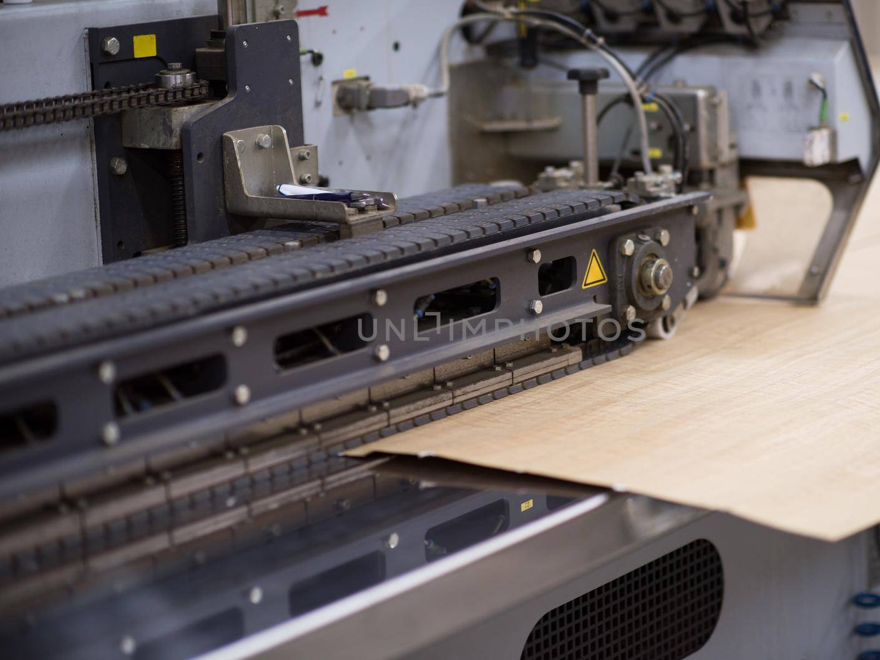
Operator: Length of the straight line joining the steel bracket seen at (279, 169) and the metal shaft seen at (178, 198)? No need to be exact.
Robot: about 0.1 metres
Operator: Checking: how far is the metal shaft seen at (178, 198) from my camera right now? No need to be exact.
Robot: about 2.1 metres
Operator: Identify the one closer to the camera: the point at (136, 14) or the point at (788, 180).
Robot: the point at (136, 14)
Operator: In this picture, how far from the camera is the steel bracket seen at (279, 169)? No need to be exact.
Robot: about 2.1 metres
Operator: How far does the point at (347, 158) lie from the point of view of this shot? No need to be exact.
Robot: about 2.4 metres
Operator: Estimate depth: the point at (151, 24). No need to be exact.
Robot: about 2.1 metres
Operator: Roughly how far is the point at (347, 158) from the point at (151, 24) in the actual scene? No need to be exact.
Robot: about 0.4 metres
